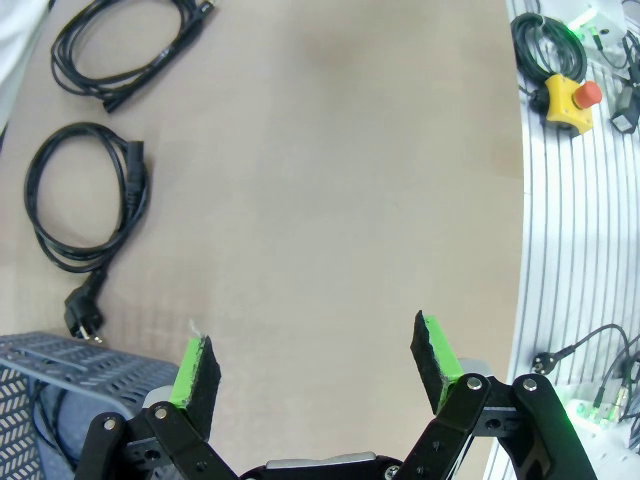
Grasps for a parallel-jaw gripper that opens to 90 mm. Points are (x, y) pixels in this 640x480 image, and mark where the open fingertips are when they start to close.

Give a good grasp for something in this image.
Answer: [[61, 277], [67, 230]]

